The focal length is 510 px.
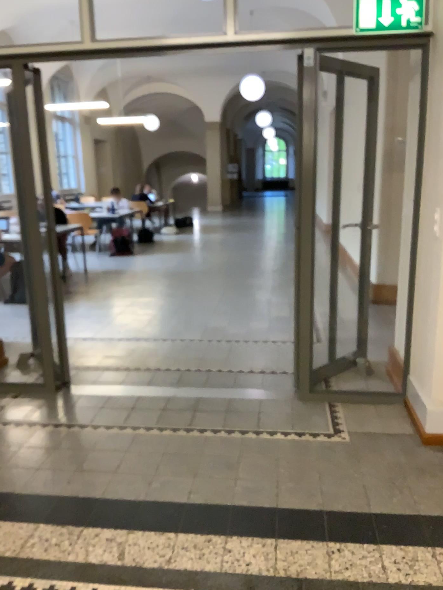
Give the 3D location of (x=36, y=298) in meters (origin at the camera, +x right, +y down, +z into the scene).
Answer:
(-1.24, 0.02, 3.46)

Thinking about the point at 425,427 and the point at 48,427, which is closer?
the point at 425,427

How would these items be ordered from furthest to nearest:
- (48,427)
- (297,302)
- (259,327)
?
(259,327)
(297,302)
(48,427)

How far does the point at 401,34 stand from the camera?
2761 millimetres

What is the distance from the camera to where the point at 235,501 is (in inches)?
91.9

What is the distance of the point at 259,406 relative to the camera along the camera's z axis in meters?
3.29

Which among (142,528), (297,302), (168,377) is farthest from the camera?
(168,377)

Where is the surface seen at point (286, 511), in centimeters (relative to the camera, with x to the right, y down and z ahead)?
(28, 95, 225)

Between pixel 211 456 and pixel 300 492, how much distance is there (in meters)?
0.53

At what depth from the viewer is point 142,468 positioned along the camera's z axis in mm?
2616

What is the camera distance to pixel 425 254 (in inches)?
112

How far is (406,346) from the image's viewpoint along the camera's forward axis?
3.27 meters

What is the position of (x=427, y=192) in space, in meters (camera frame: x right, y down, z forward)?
(1.14, -0.57, 2.85)

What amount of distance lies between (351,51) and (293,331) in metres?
1.71

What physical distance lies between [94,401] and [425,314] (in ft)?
6.97

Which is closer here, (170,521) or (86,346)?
(170,521)

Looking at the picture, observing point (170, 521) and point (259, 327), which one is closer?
point (170, 521)

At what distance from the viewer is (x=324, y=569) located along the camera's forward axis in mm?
1930

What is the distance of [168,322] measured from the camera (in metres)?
4.98

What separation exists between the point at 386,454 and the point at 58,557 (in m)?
1.66

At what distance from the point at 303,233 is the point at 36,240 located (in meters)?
1.72

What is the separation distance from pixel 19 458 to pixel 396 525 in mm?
1880

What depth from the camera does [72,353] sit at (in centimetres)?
424
